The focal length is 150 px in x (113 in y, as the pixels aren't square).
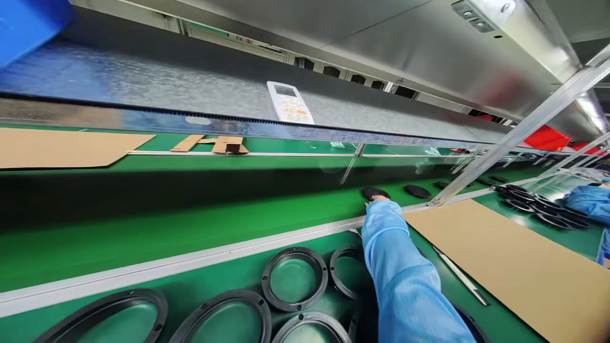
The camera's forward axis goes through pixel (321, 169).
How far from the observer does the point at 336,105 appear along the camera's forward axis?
33.3 centimetres

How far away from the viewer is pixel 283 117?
0.673ft

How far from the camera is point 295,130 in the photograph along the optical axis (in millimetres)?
204

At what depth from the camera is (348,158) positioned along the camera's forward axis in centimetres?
123.1

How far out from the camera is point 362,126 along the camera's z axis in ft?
1.039

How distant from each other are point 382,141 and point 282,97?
0.652ft

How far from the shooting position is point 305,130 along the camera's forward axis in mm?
209

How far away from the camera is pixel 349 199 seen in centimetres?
66.9

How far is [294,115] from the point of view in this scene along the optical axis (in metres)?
0.210

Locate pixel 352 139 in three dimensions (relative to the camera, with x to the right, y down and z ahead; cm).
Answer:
(5.2, -6.7, 25.4)

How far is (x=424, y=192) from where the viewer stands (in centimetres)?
76.6

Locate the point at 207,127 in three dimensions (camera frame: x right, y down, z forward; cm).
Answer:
(-12.5, -6.2, 16.7)

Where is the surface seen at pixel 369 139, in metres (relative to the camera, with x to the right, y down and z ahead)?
(0.084, -0.071, 0.269)
